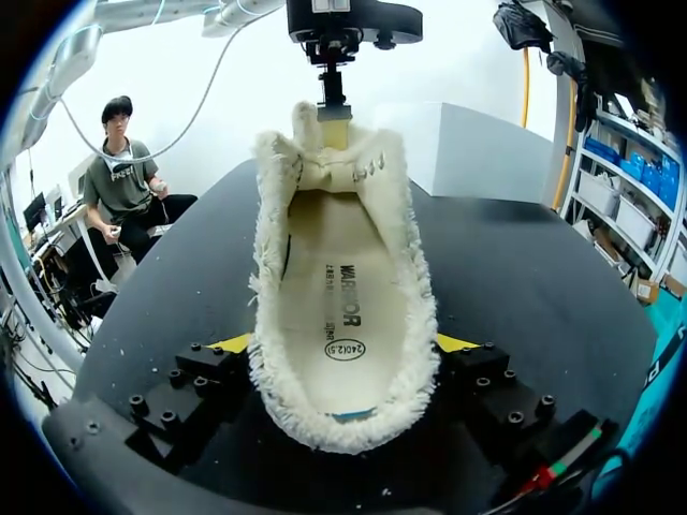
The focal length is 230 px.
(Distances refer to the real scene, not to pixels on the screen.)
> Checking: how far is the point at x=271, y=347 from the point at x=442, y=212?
25.8 cm
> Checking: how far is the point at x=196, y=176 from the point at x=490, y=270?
164.9 cm
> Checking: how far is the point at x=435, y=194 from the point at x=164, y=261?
36.1 cm
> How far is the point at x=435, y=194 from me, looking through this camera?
31.0 cm
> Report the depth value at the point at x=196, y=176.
123.3 cm
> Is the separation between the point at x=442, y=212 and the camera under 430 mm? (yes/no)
yes
